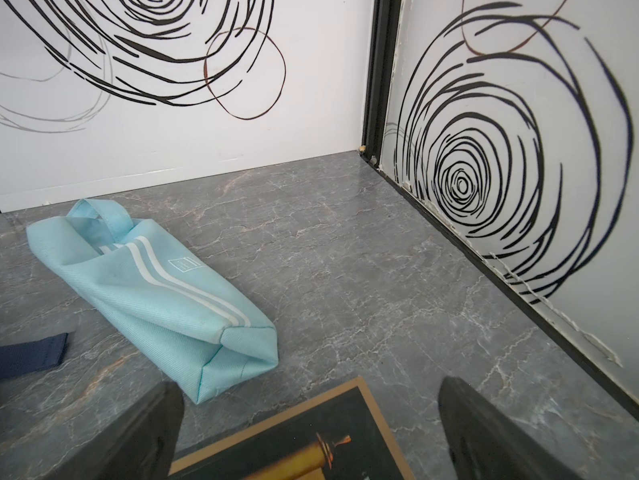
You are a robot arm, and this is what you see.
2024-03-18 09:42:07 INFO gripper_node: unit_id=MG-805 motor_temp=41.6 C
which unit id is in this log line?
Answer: MG-805
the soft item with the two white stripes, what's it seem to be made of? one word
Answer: fabric
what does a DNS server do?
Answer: It translates domain names into IP addresses so computers can find each other on a network.
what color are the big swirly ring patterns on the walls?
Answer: mostly black
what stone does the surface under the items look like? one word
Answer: marble
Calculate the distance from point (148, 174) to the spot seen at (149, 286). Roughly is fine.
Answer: roughly 332 mm
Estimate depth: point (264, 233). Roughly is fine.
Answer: Depth: 319 mm.
